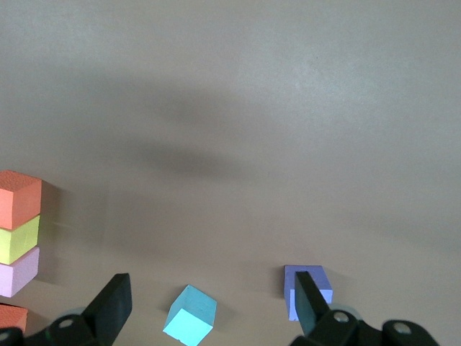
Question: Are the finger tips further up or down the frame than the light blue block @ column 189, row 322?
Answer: Up.

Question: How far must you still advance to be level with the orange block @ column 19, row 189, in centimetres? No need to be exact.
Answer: Around 25 centimetres.

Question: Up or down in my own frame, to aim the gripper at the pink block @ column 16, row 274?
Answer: Down.

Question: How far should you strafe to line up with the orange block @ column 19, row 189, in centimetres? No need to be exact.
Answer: Left by 30 centimetres.

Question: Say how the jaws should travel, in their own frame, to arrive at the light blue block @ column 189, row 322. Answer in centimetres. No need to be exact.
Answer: Left by 5 centimetres; down by 21 centimetres; forward by 25 centimetres.

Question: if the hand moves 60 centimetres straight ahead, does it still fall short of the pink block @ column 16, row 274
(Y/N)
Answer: N.

